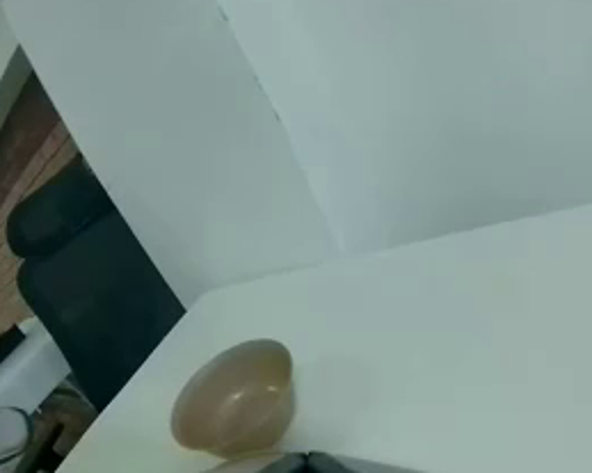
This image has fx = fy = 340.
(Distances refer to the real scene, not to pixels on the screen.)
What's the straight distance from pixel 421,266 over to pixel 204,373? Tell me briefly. Looks like 25.8 centimeters.
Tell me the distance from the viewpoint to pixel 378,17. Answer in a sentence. It's about 46.8 centimeters away.
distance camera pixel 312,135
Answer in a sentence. Pixel 312,135 sits about 47.8 centimeters away.
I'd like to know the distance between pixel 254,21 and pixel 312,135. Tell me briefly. Close to 17.1 centimeters.
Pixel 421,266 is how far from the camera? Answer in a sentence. Its depth is about 37.5 centimeters.
